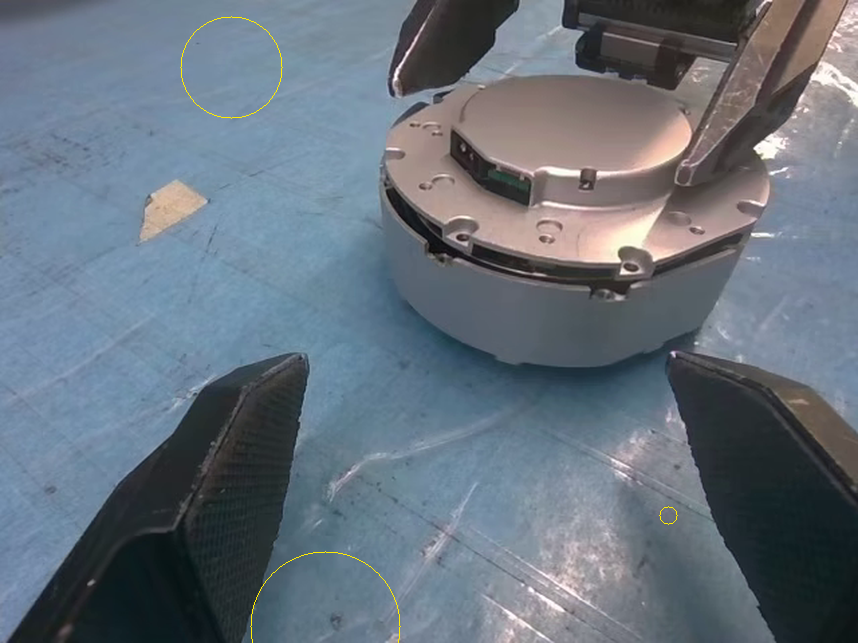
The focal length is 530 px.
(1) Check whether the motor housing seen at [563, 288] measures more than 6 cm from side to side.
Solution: yes
